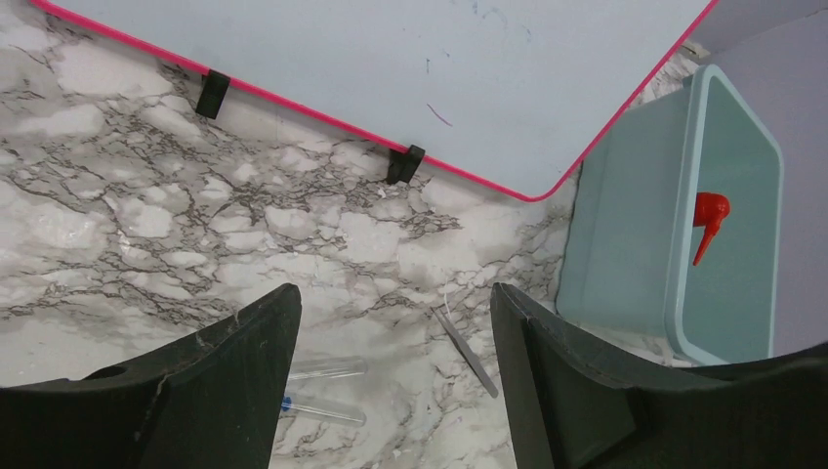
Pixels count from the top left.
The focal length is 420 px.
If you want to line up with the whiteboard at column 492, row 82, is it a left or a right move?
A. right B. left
A. right

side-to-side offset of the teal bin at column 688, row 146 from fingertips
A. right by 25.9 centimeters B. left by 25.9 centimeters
A. right by 25.9 centimeters

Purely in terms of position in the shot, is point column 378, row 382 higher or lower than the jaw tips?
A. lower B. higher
A. lower

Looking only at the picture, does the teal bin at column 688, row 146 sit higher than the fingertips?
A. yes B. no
A. yes

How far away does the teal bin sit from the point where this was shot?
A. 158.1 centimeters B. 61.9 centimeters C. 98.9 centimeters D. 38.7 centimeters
D. 38.7 centimeters

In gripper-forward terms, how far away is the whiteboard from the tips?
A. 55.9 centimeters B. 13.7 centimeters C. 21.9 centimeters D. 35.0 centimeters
C. 21.9 centimeters

